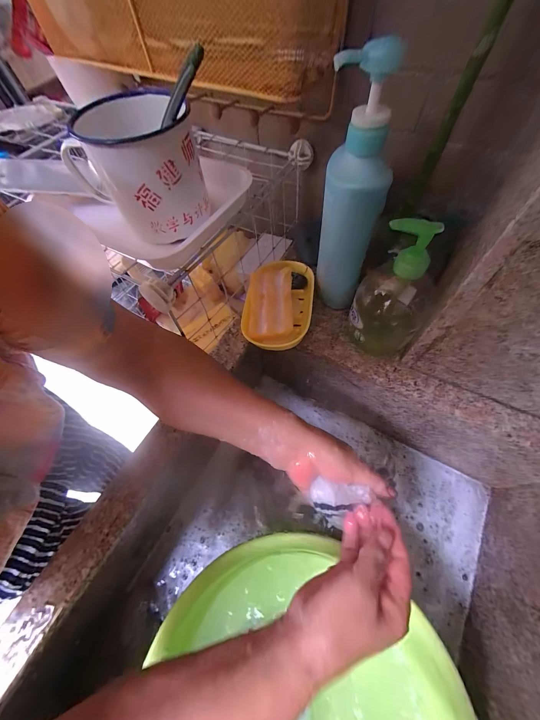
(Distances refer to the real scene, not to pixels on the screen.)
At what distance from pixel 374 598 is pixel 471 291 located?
26.6 cm

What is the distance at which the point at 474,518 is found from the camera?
44.8 cm

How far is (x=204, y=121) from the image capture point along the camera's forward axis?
0.416 m

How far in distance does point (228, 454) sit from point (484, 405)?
40.7 centimetres

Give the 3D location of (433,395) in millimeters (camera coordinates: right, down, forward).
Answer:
(204, 44, 327)

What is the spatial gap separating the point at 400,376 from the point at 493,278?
15.8 centimetres

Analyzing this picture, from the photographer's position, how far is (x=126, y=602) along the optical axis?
0.411 m

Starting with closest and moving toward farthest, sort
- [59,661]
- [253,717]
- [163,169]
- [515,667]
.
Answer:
[253,717] → [163,169] → [515,667] → [59,661]

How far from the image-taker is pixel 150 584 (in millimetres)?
424

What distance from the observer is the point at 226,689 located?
18.8cm

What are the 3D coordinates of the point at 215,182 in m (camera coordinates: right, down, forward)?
(-0.069, -0.223, 0.330)

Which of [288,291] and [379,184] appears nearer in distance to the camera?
[379,184]

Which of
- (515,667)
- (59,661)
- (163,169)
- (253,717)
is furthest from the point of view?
(59,661)

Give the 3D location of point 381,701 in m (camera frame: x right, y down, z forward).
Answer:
(0.145, 0.443, 0.341)

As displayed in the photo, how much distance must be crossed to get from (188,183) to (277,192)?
23.8 centimetres

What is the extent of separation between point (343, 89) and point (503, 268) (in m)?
0.252

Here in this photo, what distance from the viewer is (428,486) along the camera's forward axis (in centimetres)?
47.4

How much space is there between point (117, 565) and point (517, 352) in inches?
24.62

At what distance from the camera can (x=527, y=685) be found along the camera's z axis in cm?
27.5

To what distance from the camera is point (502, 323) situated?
235 mm

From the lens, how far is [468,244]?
0.316 m

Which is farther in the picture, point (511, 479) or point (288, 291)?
point (511, 479)

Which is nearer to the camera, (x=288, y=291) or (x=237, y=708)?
(x=237, y=708)
